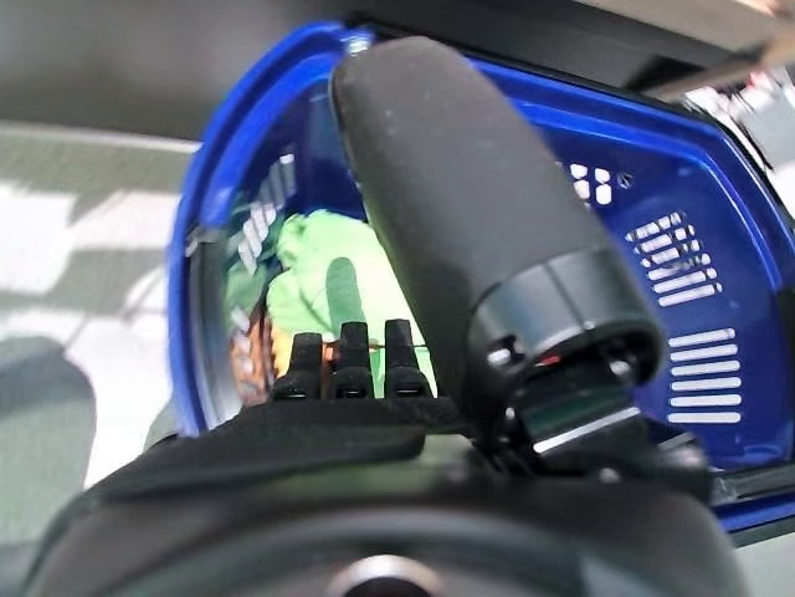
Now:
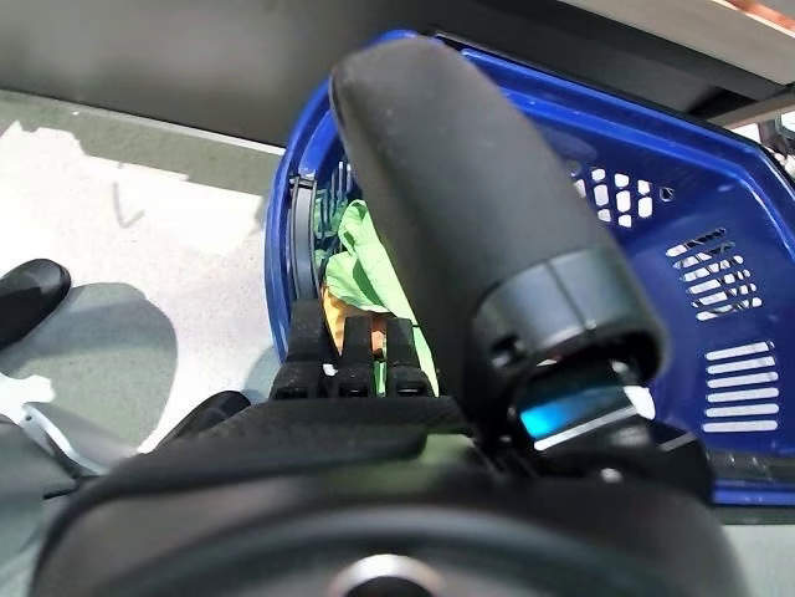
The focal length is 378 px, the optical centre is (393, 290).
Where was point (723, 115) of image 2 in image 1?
[670, 84]
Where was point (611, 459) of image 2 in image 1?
on the gripper
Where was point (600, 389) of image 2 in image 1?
on the gripper
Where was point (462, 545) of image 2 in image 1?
on the gripper
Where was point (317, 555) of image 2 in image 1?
on the gripper
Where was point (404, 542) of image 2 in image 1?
on the gripper
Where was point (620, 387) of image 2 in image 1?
on the gripper
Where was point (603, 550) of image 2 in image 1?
on the gripper
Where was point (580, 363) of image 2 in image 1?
on the gripper
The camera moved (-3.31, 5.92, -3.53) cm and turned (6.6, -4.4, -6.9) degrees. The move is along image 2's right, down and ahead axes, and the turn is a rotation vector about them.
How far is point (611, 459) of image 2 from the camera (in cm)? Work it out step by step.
In image 1: it moves with the camera, so can't triangulate
Estimated depth ≈ 5.5 cm
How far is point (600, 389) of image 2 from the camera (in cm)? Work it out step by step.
In image 1: it moves with the camera, so can't triangulate
Estimated depth ≈ 5.8 cm
